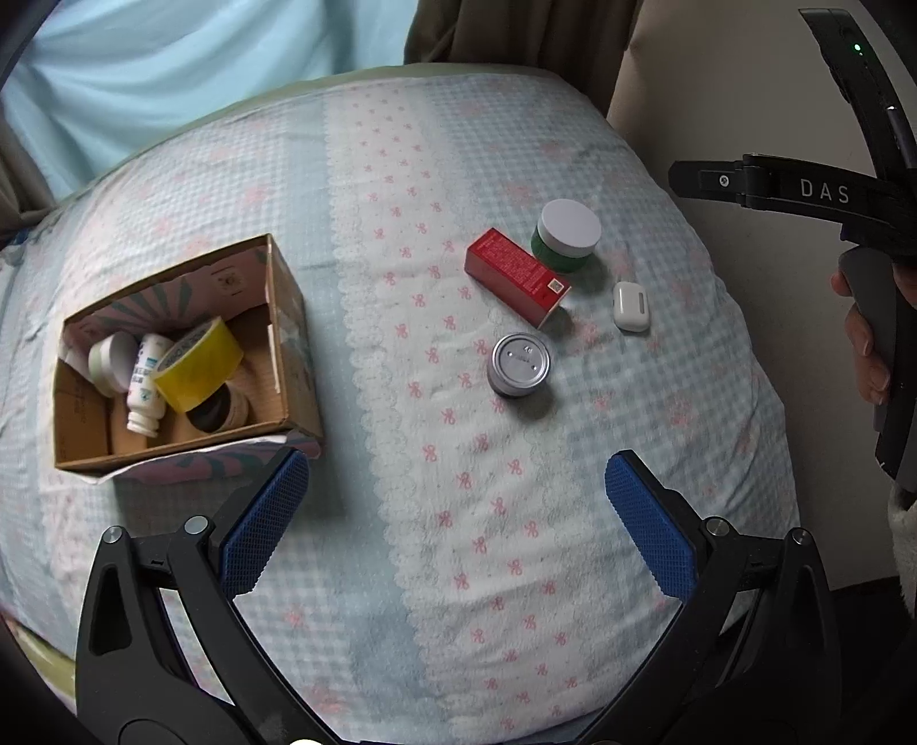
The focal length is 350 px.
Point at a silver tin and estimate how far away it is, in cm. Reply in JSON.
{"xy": [519, 364], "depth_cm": 30.3}
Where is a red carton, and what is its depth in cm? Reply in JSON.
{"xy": [516, 275], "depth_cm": 33.0}
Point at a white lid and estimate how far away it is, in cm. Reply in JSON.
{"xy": [568, 235], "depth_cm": 33.7}
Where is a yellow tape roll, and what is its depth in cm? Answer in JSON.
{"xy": [198, 364], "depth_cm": 23.6}
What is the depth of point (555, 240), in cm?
33.7
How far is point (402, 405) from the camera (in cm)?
31.8
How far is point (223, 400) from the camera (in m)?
0.257
